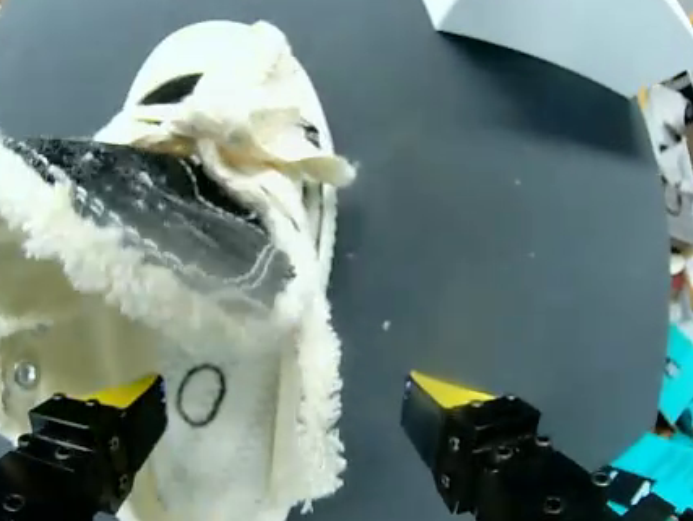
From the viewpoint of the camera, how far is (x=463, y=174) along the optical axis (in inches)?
7.58

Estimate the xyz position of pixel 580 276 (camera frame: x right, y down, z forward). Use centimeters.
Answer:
(17.8, 1.2, 21.6)

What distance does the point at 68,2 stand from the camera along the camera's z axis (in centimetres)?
13.5

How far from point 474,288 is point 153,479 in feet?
0.67

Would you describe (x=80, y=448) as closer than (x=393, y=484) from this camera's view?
Yes

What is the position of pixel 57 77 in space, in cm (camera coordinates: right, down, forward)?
(-17.5, -11.9, 13.5)

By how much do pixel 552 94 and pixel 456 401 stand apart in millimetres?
261

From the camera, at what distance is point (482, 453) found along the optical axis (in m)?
0.07

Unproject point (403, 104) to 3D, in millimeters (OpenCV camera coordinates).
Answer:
(36, -90, 186)

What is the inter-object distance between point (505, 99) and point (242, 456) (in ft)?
0.90

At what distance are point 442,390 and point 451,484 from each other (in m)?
0.03

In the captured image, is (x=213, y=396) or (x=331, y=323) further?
(x=331, y=323)

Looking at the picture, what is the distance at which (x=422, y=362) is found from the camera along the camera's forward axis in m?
0.18

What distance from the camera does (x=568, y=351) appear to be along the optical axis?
210 mm

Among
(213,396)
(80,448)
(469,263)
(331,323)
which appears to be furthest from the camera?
(469,263)

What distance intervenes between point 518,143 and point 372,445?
21.0 cm

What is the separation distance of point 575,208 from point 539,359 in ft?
0.37

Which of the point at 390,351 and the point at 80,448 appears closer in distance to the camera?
the point at 80,448

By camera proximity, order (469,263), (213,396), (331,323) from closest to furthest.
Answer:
1. (213,396)
2. (331,323)
3. (469,263)

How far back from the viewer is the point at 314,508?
162mm

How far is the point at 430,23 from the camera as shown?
19.8 cm

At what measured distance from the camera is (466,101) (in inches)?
7.79

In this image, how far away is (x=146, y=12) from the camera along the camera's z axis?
0.498ft
